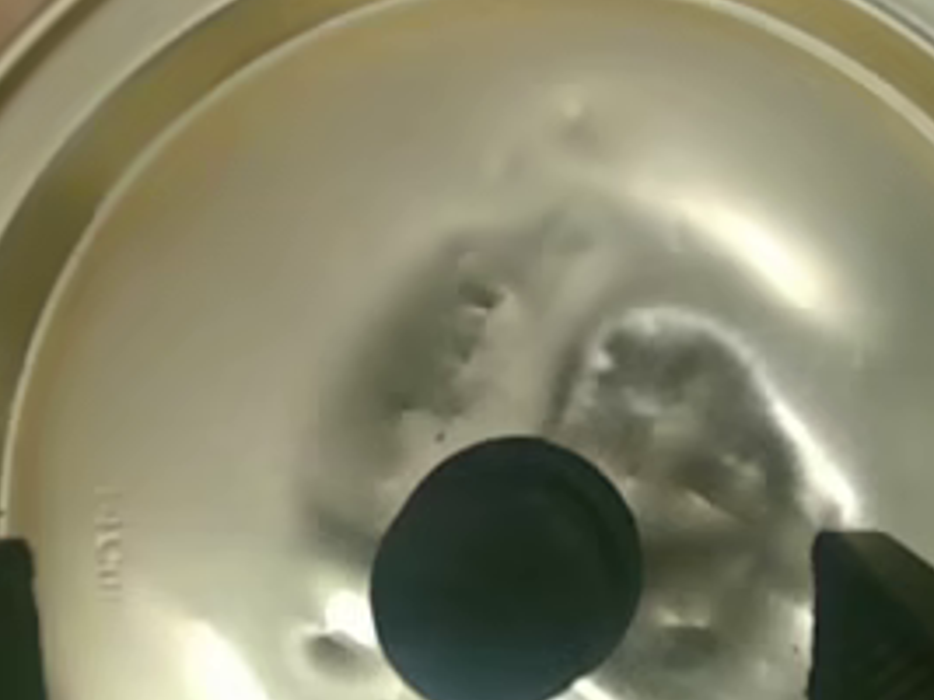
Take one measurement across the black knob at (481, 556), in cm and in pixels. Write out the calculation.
Physical span ~ 2.5 cm
Opposite edges: (413, 489), (594, 669)
Apparent span = sqrt((594 - 413)**2 + (669 - 489)**2) = 255 px
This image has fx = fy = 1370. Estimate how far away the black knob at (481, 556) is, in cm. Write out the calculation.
Depth = focal length * physical span / apparent span = 1370 * 2.5 / 255 = 13.4 cm
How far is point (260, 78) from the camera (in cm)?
16.9
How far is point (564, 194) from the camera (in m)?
0.161
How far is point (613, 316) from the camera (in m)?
0.157
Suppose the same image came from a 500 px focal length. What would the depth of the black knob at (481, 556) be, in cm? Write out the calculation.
Depth = focal length * physical span / apparent span = 500 * 2.5 / 255 = 4.9 cm
